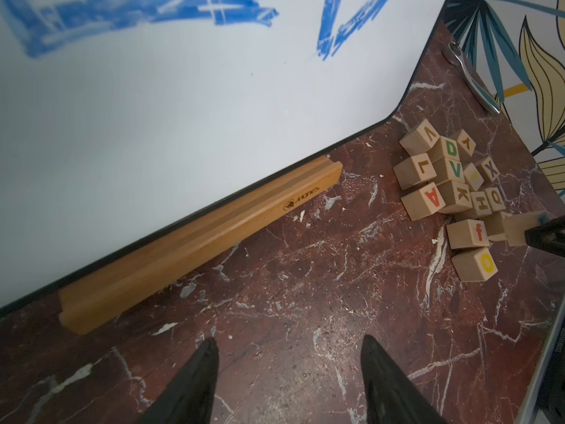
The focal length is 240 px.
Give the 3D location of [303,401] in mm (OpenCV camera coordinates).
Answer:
(17, 144, 193)

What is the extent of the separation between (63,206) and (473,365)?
1.254 feet

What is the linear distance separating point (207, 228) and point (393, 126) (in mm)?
293

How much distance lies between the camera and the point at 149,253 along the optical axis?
0.450ft

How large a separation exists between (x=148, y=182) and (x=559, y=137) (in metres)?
0.705

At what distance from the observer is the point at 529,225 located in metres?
0.241

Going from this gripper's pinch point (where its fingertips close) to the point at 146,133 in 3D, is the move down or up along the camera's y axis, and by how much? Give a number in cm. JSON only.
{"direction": "up", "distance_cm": 8.1}

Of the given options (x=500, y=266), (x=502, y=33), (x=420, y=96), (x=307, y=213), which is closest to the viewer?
(x=307, y=213)

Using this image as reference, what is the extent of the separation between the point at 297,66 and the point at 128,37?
0.264 feet

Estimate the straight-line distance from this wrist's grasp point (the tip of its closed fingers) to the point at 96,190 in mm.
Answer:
102

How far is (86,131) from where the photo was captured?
90 mm

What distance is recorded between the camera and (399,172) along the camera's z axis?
293 mm

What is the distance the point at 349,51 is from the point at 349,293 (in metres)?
0.191

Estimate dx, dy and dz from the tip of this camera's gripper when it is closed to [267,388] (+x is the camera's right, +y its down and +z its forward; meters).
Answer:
(-0.014, 0.079, 0.092)

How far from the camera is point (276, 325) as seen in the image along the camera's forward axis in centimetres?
20.2

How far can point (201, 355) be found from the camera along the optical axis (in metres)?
0.083

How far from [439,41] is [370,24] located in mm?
422

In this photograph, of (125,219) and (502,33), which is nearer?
(125,219)

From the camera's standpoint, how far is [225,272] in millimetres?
200

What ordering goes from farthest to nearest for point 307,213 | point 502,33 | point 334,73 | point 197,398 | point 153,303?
point 502,33 > point 307,213 > point 153,303 > point 334,73 > point 197,398

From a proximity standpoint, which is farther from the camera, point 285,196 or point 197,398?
point 285,196

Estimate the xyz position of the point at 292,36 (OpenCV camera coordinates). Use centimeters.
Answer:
(0.5, -8.2, 11.8)

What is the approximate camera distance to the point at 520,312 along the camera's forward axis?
0.313 m

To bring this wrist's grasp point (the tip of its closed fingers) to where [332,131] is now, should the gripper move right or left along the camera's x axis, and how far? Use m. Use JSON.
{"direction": "right", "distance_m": 0.039}

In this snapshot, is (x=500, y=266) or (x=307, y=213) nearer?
(x=307, y=213)

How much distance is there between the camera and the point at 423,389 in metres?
0.232

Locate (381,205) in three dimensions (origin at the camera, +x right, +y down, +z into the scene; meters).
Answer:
(0.118, -0.007, 0.278)
